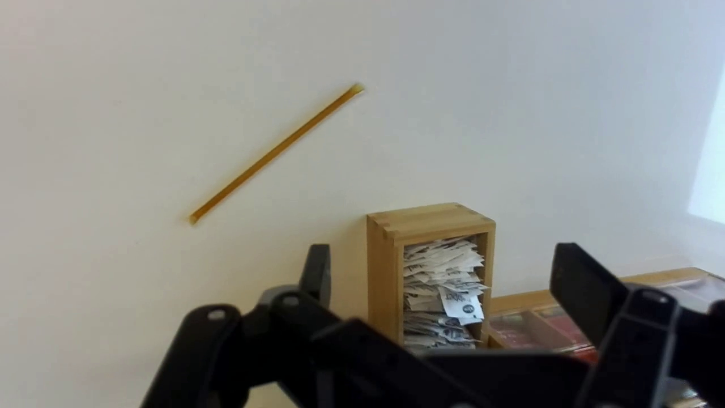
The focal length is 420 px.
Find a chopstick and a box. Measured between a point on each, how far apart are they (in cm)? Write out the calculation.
Chopstick: at (276, 153), depth ≈ 31.7 cm
Box: at (427, 221), depth ≈ 33.9 cm
Difference in the image plane ≈ 13.0 cm
Depth difference = 33.9 - 31.7 = 2.2 cm
Distance = √(difference in the image plane² + depth difference²) = √(13.0² + 2.2²) = 13.2 cm
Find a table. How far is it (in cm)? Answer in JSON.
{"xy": [141, 102], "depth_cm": 28.0}
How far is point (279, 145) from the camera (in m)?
0.316
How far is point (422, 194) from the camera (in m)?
0.371
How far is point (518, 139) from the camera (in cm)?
38.7
